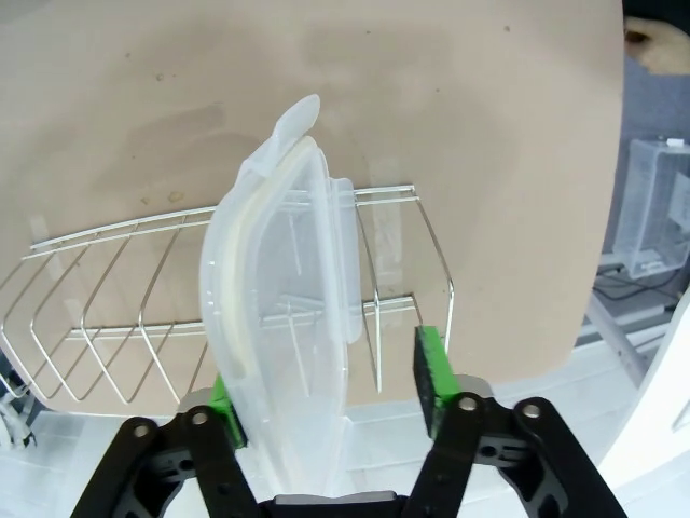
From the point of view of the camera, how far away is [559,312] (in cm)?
30.8

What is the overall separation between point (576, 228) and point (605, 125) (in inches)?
3.25

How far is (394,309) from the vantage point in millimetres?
290

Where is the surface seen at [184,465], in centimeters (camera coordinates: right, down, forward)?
(-4.5, 5.5, 9.3)

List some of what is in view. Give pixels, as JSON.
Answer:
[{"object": "lid", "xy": [286, 325]}, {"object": "wire rack", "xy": [109, 313]}]

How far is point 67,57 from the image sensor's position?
177 millimetres

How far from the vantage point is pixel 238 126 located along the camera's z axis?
0.707ft

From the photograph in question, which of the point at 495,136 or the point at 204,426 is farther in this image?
the point at 495,136

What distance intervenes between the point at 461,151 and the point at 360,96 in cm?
7.2

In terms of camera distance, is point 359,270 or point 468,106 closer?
point 468,106

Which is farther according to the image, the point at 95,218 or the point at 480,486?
the point at 480,486

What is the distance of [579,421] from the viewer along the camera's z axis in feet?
4.06

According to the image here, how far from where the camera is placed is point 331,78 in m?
0.20

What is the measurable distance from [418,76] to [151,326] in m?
0.27

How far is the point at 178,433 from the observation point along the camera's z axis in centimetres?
9.5

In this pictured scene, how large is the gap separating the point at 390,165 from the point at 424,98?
4.6 cm

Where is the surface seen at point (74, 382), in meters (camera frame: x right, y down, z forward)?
(-0.281, 0.121, 0.328)

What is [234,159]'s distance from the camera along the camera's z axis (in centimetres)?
22.6
